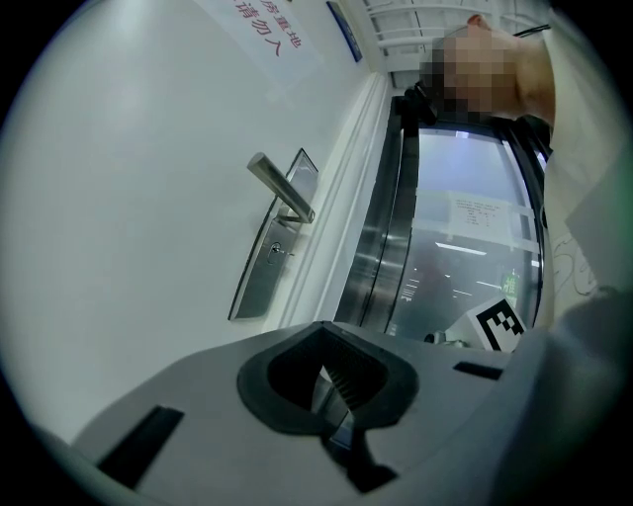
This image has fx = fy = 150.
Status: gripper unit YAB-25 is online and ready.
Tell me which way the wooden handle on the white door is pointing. The handle on the white door isn't wooden; it's a silver metal lever.
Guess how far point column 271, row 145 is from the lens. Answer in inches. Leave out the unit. 8.2
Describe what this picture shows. A wide-angle, tilted view from a gripper shows a white door with a metal lever handle, a glass panel with a paper on it, and a person with a blurred face at the side.
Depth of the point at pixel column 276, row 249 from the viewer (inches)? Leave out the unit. 10.0
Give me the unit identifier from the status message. YAB-25
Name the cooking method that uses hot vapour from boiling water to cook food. Steaming
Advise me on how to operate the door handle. Grip the lever firmly, turn it gently without forcing it, and stop if it feels locked.
